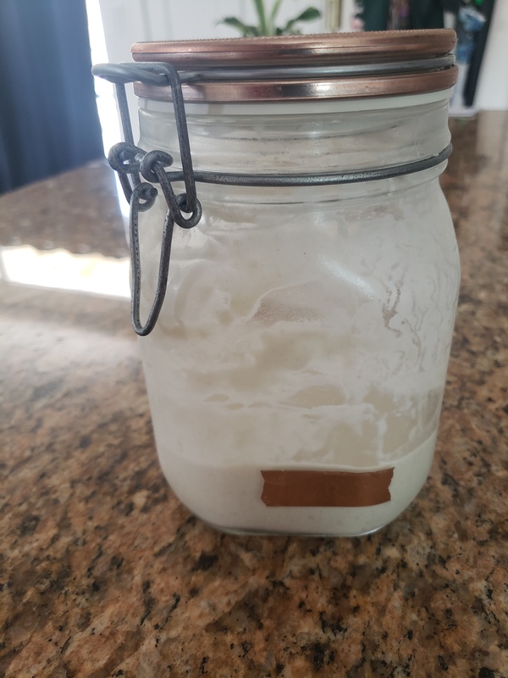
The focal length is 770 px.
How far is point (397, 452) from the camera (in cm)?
29.8
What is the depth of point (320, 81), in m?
0.228
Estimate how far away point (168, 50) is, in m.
0.236
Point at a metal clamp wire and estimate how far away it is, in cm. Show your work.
Position in the image: (187, 175)
Opposite edges: (121, 177), (449, 154)
Size in pixels = sqrt((449 - 121)^2 + (177 - 154)^2) = 329 px
Physical size: about 10.3 cm
Distance = focal length * physical size / size in pixels = 770 * 10.3 / 329 = 24.1 cm
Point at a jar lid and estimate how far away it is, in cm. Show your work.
Position in the image: (306, 67)
Opposite edges: (134, 59), (454, 62)
Size in pixels = sqrt((454 - 134)^2 + (62 - 59)^2) = 320 px
Physical size: about 9.5 cm
Distance = focal length * physical size / size in pixels = 770 * 9.5 / 320 = 22.9 cm
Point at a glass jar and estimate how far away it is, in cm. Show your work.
Position in the image: (304, 309)
Opposite edges: (284, 530), (334, 38)
Size in pixels = sqrt((334 - 284)^2 + (530 - 38)^2) = 495 px
Physical size: about 17.3 cm
Distance = focal length * physical size / size in pixels = 770 * 17.3 / 495 = 26.9 cm
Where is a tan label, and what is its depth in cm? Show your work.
Position in the image: (325, 487)
Opposite edges: (262, 487), (388, 487)
Size in pixels = 388 - 262 = 126 px
Physical size: about 4.8 cm
Distance = focal length * physical size / size in pixels = 770 * 4.8 / 126 = 29.3 cm
